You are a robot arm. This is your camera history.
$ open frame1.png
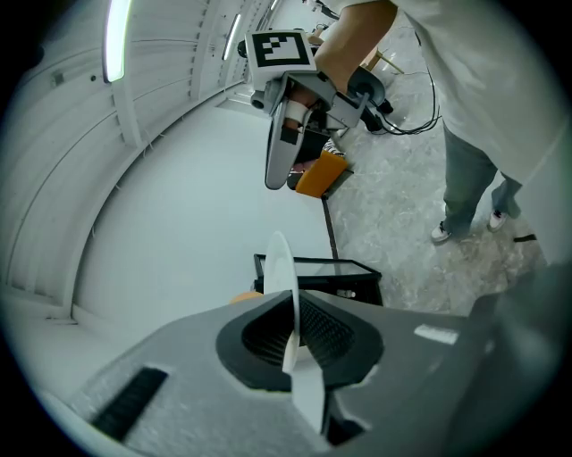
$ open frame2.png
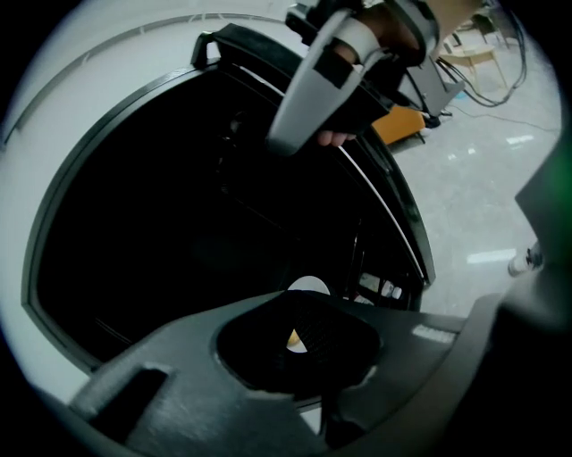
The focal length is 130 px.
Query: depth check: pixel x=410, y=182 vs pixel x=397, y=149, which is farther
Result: pixel x=397, y=149
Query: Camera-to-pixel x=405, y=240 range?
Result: 29 centimetres
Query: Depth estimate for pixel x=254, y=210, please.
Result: 42 centimetres
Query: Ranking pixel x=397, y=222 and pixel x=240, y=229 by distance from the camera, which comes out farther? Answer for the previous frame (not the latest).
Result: pixel x=240, y=229
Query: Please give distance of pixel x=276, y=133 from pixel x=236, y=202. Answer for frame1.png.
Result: 138 centimetres
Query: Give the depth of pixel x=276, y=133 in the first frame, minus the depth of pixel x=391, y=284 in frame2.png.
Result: -30 centimetres
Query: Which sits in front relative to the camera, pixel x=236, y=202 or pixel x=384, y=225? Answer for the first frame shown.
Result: pixel x=384, y=225
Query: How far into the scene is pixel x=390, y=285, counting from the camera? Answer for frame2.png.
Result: 42 centimetres
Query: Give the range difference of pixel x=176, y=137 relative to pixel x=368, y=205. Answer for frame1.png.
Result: 21 centimetres
